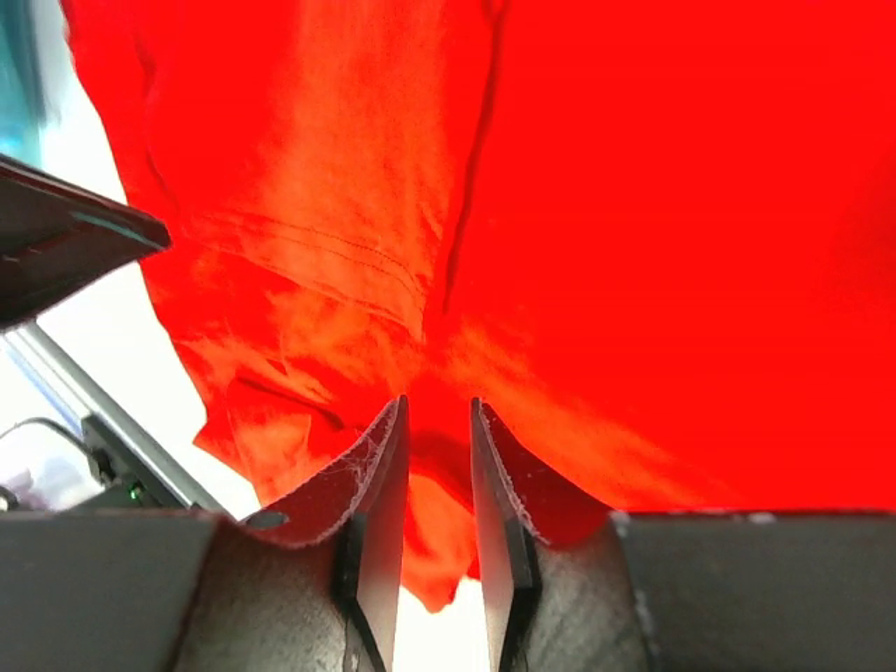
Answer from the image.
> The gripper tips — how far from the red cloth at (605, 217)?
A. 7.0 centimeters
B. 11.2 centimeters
A
